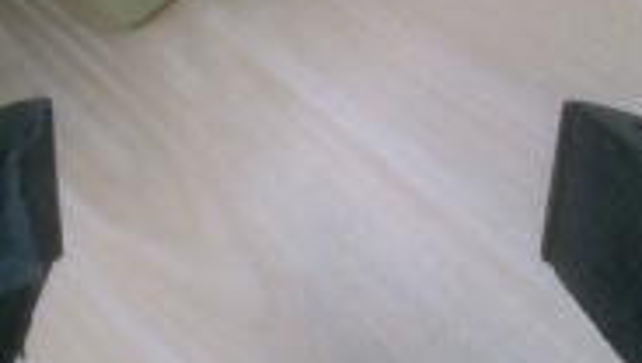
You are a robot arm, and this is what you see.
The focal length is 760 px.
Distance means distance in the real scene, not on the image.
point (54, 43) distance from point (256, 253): 101 mm
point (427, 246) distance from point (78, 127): 102 mm
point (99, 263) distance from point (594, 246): 126 mm
